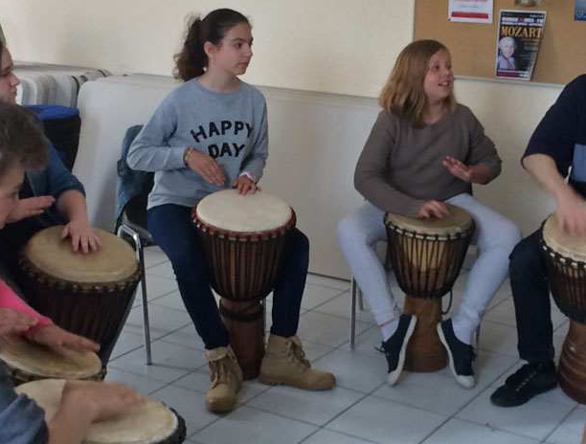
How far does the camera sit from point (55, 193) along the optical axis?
2.91 m

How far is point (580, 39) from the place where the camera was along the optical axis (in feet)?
12.7

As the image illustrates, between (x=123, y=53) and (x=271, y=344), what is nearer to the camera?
(x=271, y=344)

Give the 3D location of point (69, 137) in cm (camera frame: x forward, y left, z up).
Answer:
(436, 93, 36)

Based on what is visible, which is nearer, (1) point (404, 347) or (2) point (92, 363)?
(2) point (92, 363)

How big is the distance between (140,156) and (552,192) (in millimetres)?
1348

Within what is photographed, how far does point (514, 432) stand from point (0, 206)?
1.93m

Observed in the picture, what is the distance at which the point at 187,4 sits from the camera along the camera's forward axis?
4.86 meters

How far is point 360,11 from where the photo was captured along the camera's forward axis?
4362mm

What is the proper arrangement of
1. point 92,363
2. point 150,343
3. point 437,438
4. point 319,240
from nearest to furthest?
1. point 92,363
2. point 437,438
3. point 150,343
4. point 319,240

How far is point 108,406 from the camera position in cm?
168

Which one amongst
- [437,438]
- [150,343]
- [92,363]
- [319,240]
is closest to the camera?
[92,363]

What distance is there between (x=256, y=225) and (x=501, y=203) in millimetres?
1465

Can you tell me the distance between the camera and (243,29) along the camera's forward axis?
136 inches

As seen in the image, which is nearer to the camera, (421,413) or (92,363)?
(92,363)

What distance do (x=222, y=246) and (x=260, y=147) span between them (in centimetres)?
54

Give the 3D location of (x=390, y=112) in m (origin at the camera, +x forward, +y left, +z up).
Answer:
(3.46, -0.33, 0.37)

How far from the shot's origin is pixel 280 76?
4.67m

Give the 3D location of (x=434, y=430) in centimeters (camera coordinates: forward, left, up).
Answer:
(301, -42, -62)

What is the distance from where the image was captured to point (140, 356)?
11.7 ft

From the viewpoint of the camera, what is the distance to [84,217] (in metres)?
2.80

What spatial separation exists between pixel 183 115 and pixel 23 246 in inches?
37.7

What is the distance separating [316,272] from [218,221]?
4.56 ft
